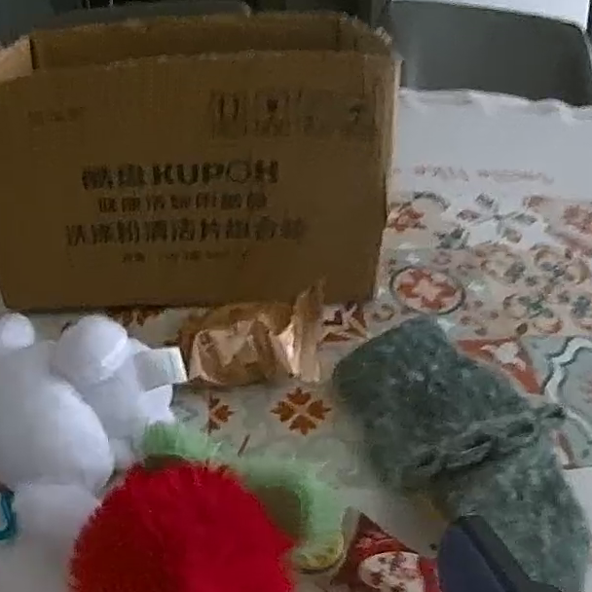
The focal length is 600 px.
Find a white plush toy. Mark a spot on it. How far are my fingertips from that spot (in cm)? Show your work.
Where the fingertips would meet: pixel (217, 522), depth ≈ 12.9 cm
White plush toy: pixel (65, 409), depth ≈ 24.2 cm
Ahead = object depth - fingertip depth = 24.2 - 12.9 = 11.3 cm
Right of the fingertips ≈ -6.1 cm
Down from the fingertips ≈ -1.5 cm
Straight-line distance = sqrt(ahead^2 + right^2 + down^2) = sqrt(11.3^2 + (-6.1)^2 + (-1.5)^2) = 12.9 cm
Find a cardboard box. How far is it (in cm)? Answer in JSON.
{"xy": [179, 159], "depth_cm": 29.5}
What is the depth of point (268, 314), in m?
0.31
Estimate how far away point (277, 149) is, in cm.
29.0
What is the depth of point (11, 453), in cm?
23.9
